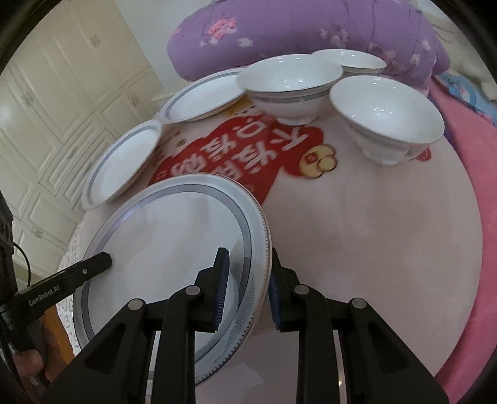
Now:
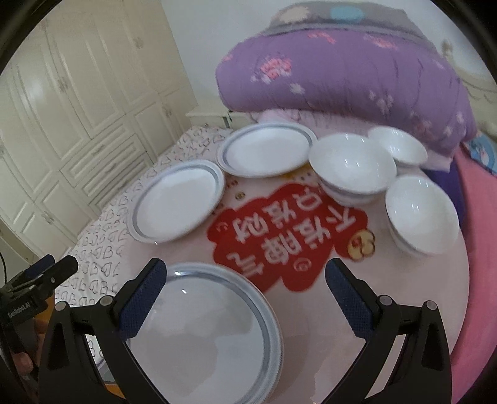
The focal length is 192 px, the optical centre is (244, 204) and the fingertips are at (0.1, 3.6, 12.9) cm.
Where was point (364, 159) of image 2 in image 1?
[308, 74]
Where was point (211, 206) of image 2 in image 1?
[148, 154]
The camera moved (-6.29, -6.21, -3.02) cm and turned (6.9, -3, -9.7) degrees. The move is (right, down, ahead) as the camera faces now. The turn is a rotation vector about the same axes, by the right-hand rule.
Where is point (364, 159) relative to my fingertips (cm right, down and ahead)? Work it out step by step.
In image 1: (308, 74)
Lens distortion: too large to triangulate
Estimated depth ~ 24.8 cm
Right of the camera ~ 18.4 cm
Down from the camera ~ -6.9 cm
Offset = (right, down, depth) - fingertips = (18.4, -6.9, 24.8) - (0.1, 3.6, 12.9) = (18.3, -10.5, 11.9) cm
Would the fingertips close on that exact spot? no
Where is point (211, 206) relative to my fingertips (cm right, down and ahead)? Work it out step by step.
In image 1: (148, 154)
Lens distortion: too large to triangulate
Estimated depth ~ 28.9 cm
Right of the camera = (x - centre x) * depth / focal length = (211 - 244) * 28.9 / 192 = -5.0 cm
Down from the camera = (y - centre y) * depth / focal length = (206 - 204) * 28.9 / 192 = 0.3 cm
Offset = (right, down, depth) - fingertips = (-5.0, 0.3, 28.9) - (0.1, 3.6, 12.9) = (-5.1, -3.3, 16.0) cm
Would the fingertips close on that exact spot? no
